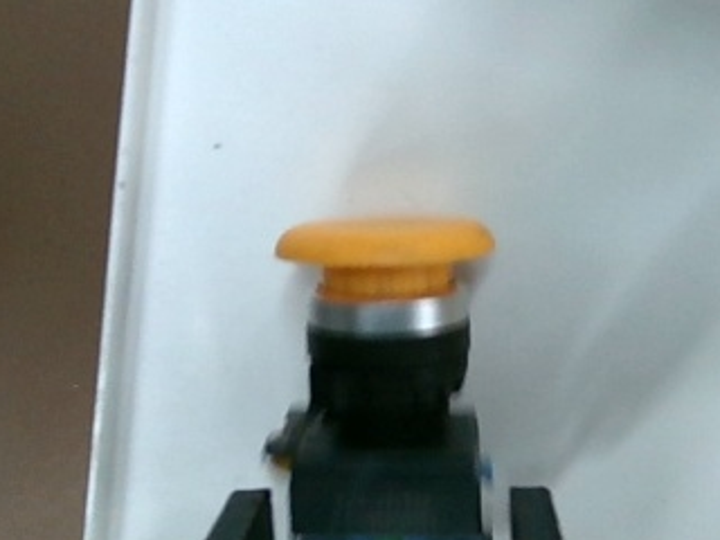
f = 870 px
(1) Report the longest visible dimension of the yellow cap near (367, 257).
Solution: ~1.2 inches.
